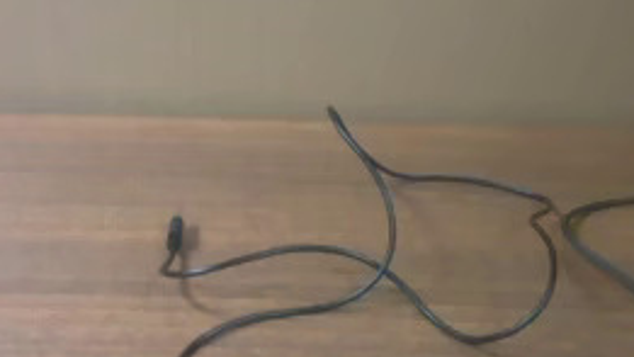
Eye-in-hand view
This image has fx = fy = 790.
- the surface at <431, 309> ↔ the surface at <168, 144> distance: 264 millimeters
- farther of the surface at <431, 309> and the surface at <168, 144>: the surface at <168, 144>
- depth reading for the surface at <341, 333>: 401 millimeters
